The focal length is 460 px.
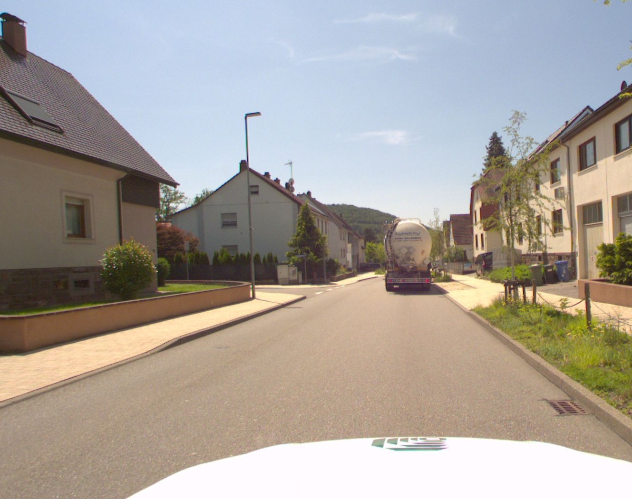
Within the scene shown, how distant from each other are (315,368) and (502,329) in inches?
168

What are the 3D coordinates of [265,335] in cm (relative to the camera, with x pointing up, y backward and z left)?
(-194, -1082, 103)

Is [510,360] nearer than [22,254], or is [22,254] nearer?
[510,360]

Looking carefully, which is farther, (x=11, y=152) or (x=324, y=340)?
(x=11, y=152)

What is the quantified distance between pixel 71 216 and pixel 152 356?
32.9ft

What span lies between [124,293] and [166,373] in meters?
8.22

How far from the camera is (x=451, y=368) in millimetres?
6613

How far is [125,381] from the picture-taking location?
274 inches

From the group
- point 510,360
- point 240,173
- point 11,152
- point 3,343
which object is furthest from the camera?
point 240,173

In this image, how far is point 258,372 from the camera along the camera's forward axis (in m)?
6.97

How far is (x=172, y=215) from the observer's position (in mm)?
46123

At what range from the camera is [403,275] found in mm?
23145

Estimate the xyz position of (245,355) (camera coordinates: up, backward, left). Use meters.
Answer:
(-1.87, -8.47, 1.16)

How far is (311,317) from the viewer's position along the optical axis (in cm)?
1410

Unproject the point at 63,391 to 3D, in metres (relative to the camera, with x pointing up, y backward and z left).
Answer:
(-1.82, -6.61, 3.14)

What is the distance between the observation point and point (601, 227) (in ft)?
62.3

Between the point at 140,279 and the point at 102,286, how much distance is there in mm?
3312

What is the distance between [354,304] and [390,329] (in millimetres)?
7188

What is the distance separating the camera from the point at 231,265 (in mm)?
36388

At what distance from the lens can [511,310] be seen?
10.6 metres

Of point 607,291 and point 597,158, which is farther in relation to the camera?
point 597,158

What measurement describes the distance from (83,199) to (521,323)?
14291 mm

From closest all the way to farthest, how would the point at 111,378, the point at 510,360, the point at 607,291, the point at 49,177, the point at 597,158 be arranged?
the point at 510,360 → the point at 111,378 → the point at 607,291 → the point at 49,177 → the point at 597,158
